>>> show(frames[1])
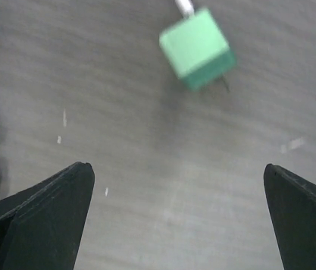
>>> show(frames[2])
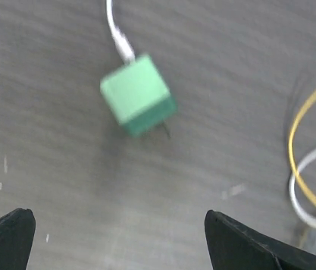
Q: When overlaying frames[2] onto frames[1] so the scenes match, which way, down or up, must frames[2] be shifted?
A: up
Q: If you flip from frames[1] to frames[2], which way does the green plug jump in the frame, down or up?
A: down
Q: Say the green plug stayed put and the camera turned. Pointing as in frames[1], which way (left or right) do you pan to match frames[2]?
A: right
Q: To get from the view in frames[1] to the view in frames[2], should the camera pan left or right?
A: right
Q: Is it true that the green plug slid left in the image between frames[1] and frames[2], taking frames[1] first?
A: yes
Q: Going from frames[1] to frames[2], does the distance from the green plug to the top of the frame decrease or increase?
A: increase
